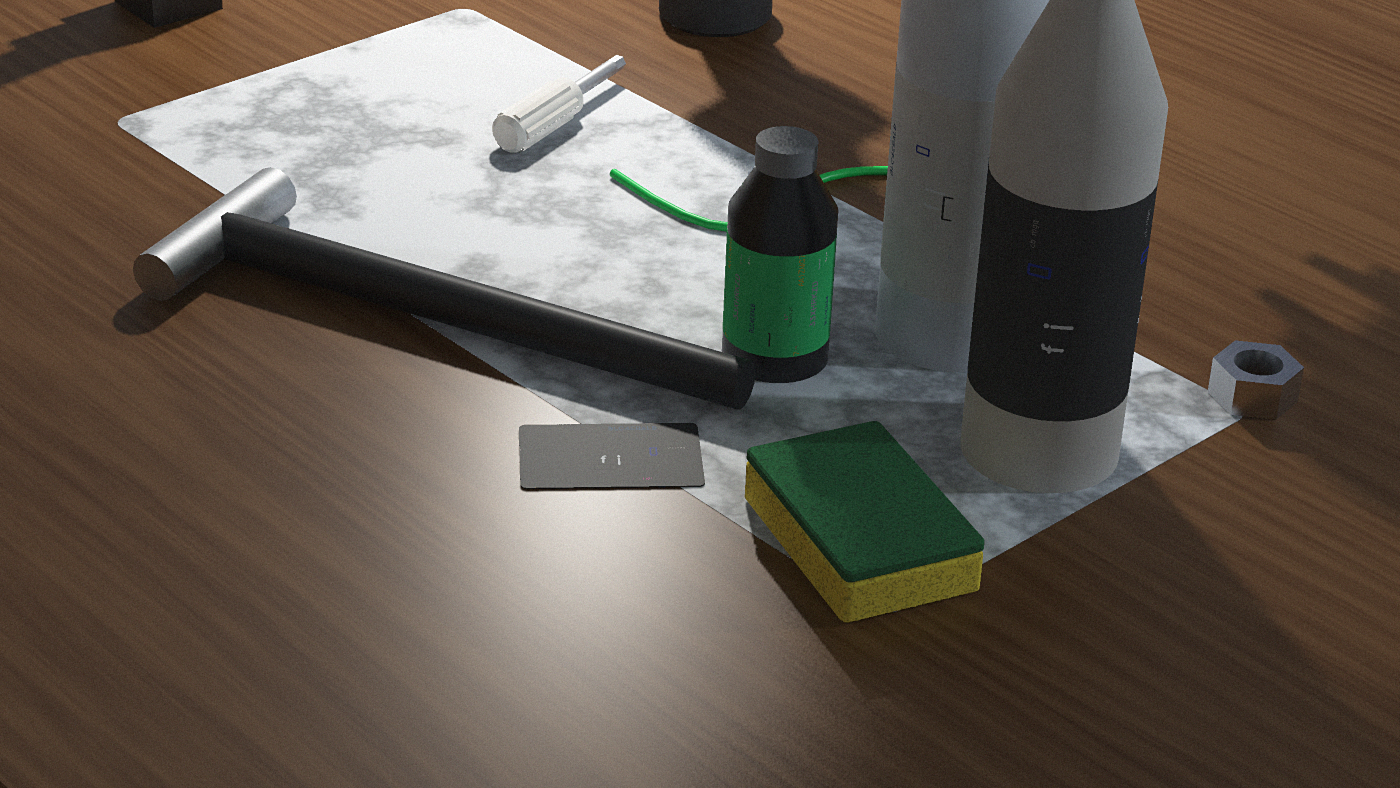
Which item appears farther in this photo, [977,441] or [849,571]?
[977,441]

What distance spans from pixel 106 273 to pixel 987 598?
1.675ft

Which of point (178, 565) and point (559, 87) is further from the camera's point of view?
point (559, 87)

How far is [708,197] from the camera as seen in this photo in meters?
1.489

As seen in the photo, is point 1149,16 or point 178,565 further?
point 1149,16

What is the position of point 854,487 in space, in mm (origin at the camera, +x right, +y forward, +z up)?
(69, 1199, -42)

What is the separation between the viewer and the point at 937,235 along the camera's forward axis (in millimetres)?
1302

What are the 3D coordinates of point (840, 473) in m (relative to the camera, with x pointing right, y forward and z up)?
(0.063, 1.208, -0.036)

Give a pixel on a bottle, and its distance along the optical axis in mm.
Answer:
(781, 260), 1288 mm

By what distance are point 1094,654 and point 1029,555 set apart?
0.075m

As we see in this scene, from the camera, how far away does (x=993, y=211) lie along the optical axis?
3.937ft

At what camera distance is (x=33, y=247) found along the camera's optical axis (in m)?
1.416

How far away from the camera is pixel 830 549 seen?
3.799ft

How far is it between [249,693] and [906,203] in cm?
41.1

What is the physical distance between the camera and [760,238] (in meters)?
1.285

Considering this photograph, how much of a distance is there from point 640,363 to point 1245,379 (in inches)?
11.63

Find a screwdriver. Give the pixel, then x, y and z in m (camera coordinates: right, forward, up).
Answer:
[548, 108], at (-0.087, 1.532, 0.164)

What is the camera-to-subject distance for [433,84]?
159.9 cm

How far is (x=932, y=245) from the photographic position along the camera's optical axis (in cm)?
130.6
